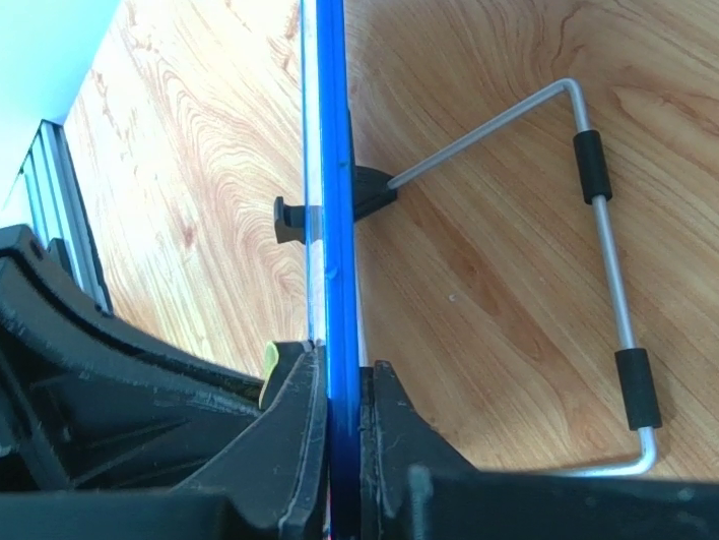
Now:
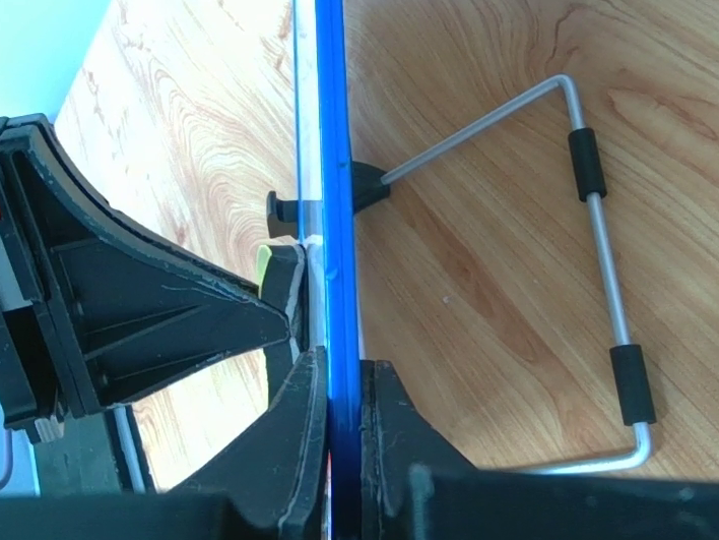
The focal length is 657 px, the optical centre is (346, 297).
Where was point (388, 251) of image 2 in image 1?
[395, 250]
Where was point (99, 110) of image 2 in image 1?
[107, 111]
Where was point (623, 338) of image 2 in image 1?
[628, 341]
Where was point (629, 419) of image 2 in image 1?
[634, 424]
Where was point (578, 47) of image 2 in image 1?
[584, 45]
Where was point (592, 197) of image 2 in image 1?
[598, 200]
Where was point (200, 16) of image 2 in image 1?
[208, 17]
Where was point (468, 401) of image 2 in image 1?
[475, 399]
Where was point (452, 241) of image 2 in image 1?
[458, 240]
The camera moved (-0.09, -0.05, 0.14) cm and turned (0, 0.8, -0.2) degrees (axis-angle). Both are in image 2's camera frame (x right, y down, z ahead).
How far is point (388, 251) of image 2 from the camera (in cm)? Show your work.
In image 1: (395, 250)
Lens distortion: small
Corrected for the turn = (395, 250) rotated by (0, -0.8, 0.2) degrees = (386, 250)
Disparity in x = 386 - 388 = -2 px, too small to triangulate
Depth ≈ 32.1 cm
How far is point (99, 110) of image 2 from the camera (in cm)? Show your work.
In image 1: (107, 111)
Lens distortion: small
Corrected for the turn = (107, 111) rotated by (0, -0.8, 0.2) degrees = (97, 109)
Disparity in x = 97 - 99 = -2 px, too small to triangulate
Depth ≈ 64.0 cm
